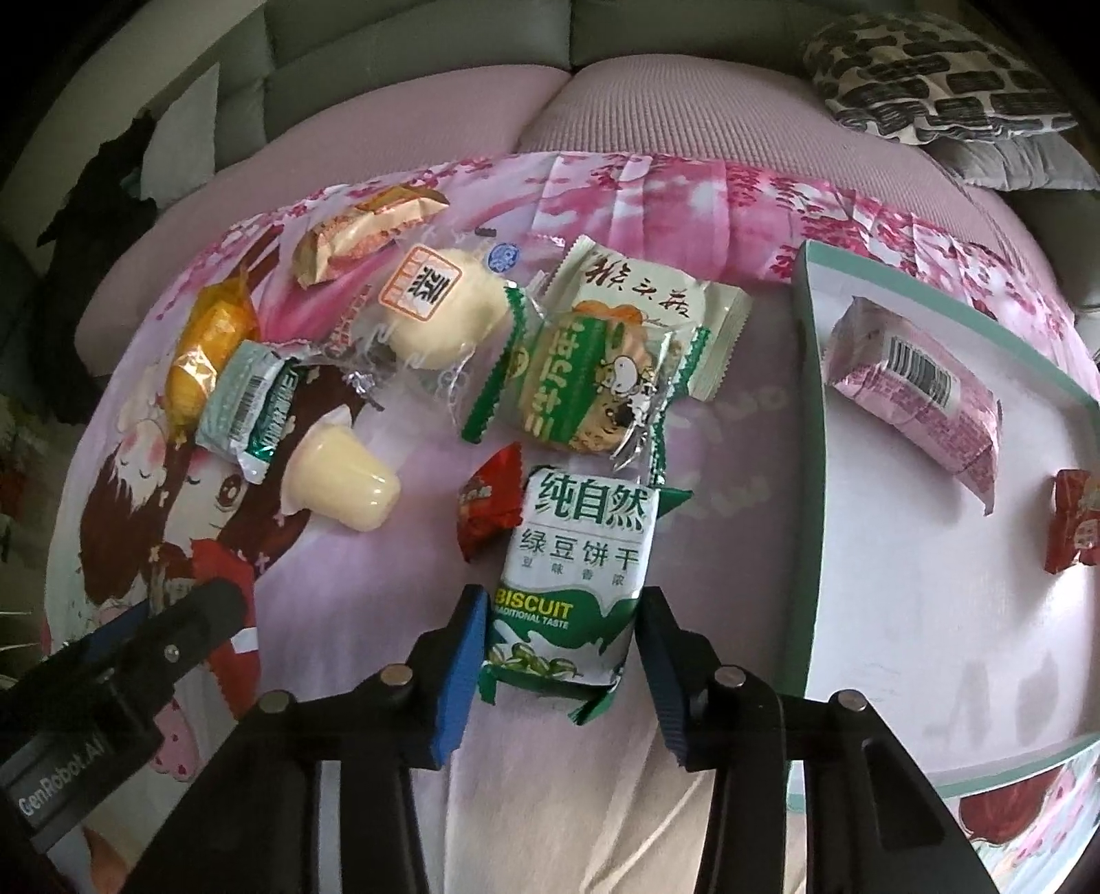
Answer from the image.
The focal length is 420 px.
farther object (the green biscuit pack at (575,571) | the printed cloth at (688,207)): printed cloth
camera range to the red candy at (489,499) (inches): 5.0
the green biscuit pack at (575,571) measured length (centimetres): 6.7
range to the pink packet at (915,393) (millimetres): 113
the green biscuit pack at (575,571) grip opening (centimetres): 3.9
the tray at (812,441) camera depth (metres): 0.131
